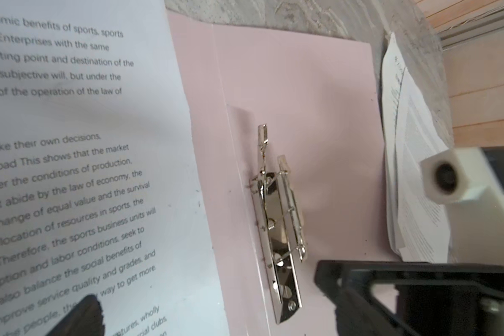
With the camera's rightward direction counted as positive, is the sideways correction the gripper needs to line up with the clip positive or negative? positive
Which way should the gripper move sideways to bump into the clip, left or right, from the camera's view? right
